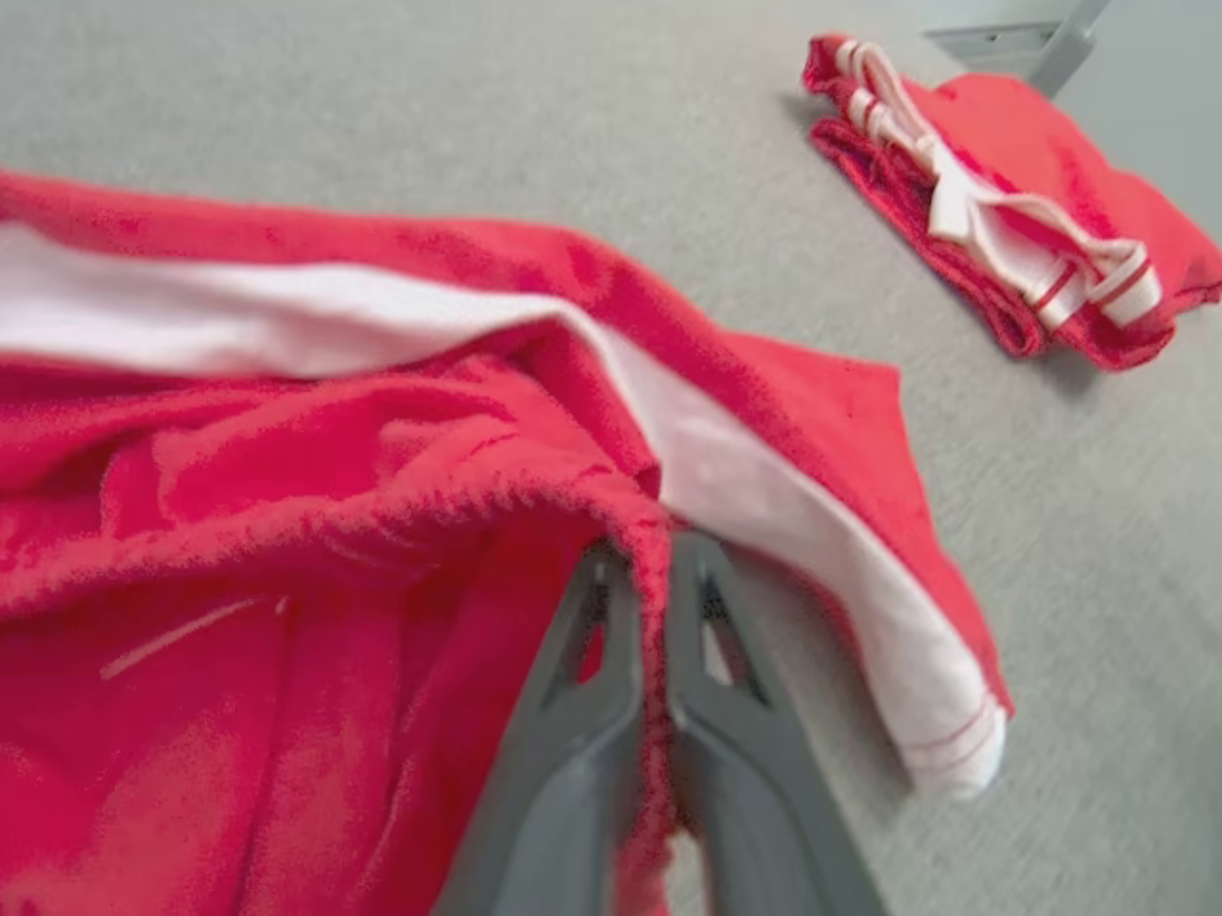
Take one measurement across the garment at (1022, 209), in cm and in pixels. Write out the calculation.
Physical size ~ 17.2 cm
Endpoints: (851, 38), (1162, 349)
Size in the image = sqrt((1162 - 851)**2 + (349 - 38)**2) = 440 px
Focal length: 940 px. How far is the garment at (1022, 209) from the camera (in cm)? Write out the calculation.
Depth = focal length * physical size / size in the image = 940 * 17.2 / 440 = 36.7 cm
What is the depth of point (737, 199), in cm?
33.6
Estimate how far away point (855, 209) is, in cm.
37.3
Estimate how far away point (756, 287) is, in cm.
30.7
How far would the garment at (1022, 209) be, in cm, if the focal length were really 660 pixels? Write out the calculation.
Depth = focal length * physical size / size in the image = 660 * 17.2 / 440 = 25.8 cm
